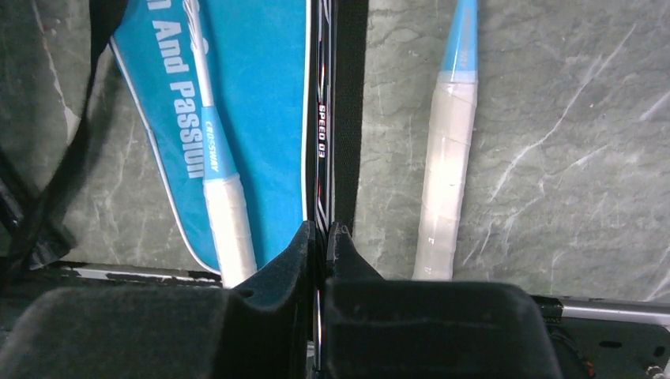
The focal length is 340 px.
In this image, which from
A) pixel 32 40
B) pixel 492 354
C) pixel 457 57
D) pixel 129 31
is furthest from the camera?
pixel 32 40

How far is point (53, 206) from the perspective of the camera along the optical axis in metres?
0.292

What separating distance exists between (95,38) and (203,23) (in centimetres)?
8.0

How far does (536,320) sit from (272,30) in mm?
219

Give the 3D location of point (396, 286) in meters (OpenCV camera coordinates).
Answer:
(0.005, 0.010, 0.034)

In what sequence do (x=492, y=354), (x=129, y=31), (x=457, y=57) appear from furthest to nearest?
(x=129, y=31) > (x=457, y=57) > (x=492, y=354)

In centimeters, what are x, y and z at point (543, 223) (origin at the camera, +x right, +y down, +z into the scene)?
(14.7, 2.6, 24.7)

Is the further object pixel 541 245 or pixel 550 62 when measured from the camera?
pixel 541 245

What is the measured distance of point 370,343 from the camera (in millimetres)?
30

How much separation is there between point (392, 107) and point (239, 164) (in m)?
0.113

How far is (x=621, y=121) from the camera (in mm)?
217

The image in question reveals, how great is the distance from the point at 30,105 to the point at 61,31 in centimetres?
6.8

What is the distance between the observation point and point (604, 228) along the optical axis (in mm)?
243

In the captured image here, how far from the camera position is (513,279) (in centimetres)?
26.6

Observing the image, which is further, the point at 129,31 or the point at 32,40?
the point at 32,40

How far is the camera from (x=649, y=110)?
0.700 feet

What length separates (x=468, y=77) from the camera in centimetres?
19.6

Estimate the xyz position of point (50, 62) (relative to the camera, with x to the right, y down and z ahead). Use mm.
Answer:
(-215, -92, 250)

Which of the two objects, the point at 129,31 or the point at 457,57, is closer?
the point at 457,57

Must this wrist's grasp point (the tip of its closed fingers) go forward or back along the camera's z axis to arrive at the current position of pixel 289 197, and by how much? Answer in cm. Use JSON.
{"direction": "forward", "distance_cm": 9.6}

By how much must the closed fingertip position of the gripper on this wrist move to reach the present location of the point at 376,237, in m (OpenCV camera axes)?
(0.033, 0.020, 0.119)

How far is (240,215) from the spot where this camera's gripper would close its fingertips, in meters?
0.109

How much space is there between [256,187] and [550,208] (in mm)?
211

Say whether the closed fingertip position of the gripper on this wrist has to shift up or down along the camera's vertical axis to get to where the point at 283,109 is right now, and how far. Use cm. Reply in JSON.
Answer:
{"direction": "up", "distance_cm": 7.1}

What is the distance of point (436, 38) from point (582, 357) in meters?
0.261

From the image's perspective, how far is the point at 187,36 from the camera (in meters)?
0.219

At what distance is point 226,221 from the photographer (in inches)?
9.21
